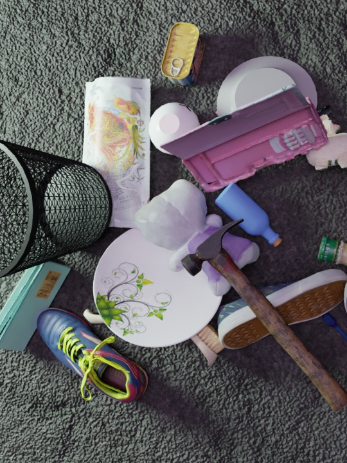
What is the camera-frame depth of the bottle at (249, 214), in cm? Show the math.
Edges: (222, 191), (279, 244)
Actual size parallel to the image plane ≈ 13.3 cm
Size in the image = √((279 − 222)² + (244 − 191)²) = 78 px
Focal length ≈ 590 px
Depth = focal length × actual size / size in the image = 590 × 13.3 / 78 = 100.6 cm
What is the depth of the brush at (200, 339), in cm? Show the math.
Edges: (85, 309), (217, 356)
Actual size parallel to the image plane ≈ 24.8 cm
Size in the image = √((217 − 85)² + (356 − 309)²) = 140 px
Depth = focal length × actual size / size in the image = 590 × 24.8 / 140 = 104.5 cm
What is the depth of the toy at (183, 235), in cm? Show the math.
Edges: (141, 206), (228, 290)
Actual size parallel to the image plane ≈ 20.6 cm
Size in the image = √((228 − 141)² + (290 − 206)²) = 121 px
Depth = focal length × actual size / size in the image = 590 × 20.6 / 121 = 100.4 cm
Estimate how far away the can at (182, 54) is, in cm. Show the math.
Edges: (192, 23), (176, 84)
Actual size parallel to the image plane ≈ 11.1 cm
Size in the image = √((192 − 176)² + (84 − 23)²) = 63 px
Depth = focal length × actual size / size in the image = 590 × 11.1 / 63 = 104.0 cm
